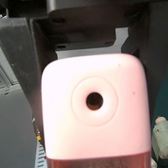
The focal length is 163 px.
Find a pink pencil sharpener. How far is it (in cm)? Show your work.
Location: (93, 105)
Endpoints: (44, 141), (150, 133)
Apparent size = √((150 - 44)² + (141 - 133)²) = 106 px
True size ≈ 5.1 cm
Distance from the camera = focal length × true size / apparent size = 163 × 5.1 / 106 = 7.8 cm
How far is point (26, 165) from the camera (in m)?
0.461
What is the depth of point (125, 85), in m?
0.075
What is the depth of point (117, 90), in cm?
7.5
